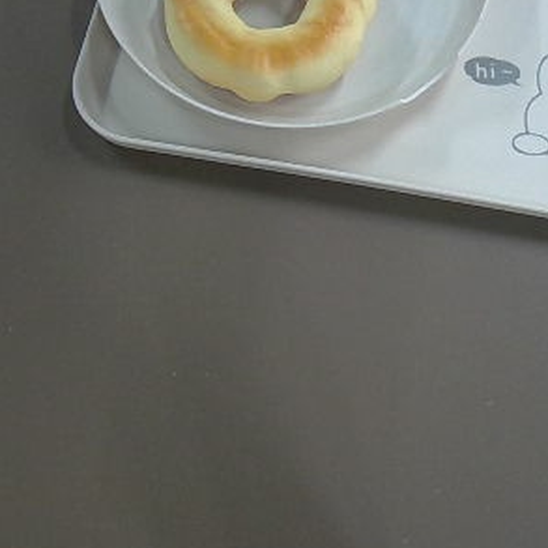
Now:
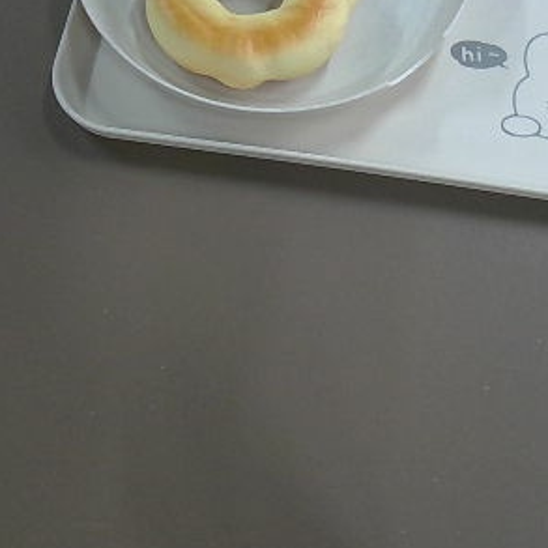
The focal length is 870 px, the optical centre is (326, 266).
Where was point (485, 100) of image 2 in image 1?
[497, 117]
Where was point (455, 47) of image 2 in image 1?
[469, 63]
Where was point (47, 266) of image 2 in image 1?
[64, 273]
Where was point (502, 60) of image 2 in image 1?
[515, 78]
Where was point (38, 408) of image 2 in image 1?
[53, 412]
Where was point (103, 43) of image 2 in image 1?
[122, 53]
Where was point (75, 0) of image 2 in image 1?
[96, 10]
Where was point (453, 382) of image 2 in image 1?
[457, 397]
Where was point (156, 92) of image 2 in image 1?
[173, 102]
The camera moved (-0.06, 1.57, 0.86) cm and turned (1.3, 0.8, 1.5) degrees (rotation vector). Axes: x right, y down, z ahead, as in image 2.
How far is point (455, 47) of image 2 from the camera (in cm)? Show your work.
Same point in image 1: (469, 63)
Lens distortion: small
Corrected for the turn = (469, 63) rotated by (-1.3, -0.8, -1.5) degrees = (451, 81)
Shift in y = 81 - 47 = 34 px
Pixels from centre = 81 - 266 = -185 px
Depth = (focal length * move down - pixels from centre * move ahead) / shift = (870 * 1.57 - (-185) * 0.86) / 34 = (1365.9 - (-159.1)) / 34 = 1525 / 34 = 44.9 cm
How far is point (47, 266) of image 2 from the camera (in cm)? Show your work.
Same point in image 1: (64, 273)
Lens distortion: small
Corrected for the turn = (64, 273) rotated by (-1.3, -0.8, -1.5) degrees = (51, 300)
Shift in y = 300 - 266 = 34 px
Pixels from centre = 300 - 266 = 34 px
Depth = (focal length * move down - pixels from centre * move ahead) / shift = (870 * 1.57 - 34 * 0.86) / 34 = (1365.9 - 29.24) / 34 = 1336.66 / 34 = 39.3 cm
